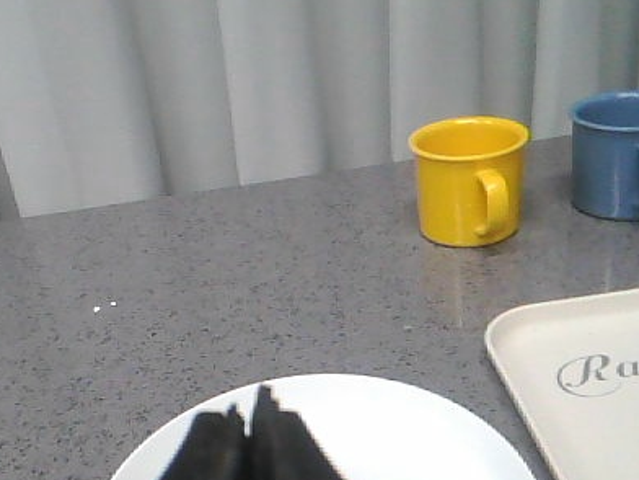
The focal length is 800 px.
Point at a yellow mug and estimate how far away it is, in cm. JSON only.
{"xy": [468, 157], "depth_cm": 51.5}
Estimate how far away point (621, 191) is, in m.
0.544
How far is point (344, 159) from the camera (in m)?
0.724
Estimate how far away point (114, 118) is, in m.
0.684
